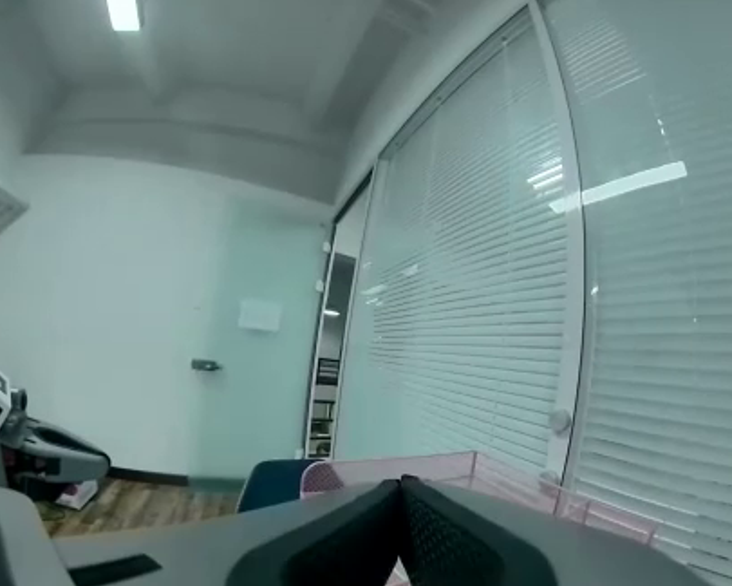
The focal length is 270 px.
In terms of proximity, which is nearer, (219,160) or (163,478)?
(163,478)

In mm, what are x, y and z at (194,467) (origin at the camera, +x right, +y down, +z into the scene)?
(-1366, 1272, 1679)

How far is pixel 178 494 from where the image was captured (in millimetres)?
1529

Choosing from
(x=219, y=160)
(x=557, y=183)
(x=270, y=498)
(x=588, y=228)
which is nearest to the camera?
(x=588, y=228)

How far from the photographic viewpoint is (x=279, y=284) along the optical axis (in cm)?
228.1

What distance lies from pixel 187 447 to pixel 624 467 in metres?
2.454

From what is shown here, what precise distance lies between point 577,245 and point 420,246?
584mm

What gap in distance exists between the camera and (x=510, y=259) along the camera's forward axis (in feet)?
1.776

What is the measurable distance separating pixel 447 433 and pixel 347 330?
0.868 m

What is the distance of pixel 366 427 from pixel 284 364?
136.9 centimetres

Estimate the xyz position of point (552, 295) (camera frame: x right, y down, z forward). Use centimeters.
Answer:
(33.1, -0.4, 42.2)

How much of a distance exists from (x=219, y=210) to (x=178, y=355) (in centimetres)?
120.4

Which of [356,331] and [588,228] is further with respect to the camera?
[356,331]

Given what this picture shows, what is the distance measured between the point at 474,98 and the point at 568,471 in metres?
1.125

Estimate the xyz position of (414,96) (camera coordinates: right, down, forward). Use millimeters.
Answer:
(245, -1120, 1394)

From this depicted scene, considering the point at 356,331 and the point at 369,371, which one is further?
the point at 356,331

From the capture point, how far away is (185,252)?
6.647ft

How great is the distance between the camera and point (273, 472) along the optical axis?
80.2 centimetres

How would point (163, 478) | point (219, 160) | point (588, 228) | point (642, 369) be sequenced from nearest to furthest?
point (642, 369) < point (588, 228) < point (163, 478) < point (219, 160)

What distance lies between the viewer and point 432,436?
61.4 cm

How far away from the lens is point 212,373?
1.915m

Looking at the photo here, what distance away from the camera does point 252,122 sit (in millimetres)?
2617

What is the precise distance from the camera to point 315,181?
8.989 ft
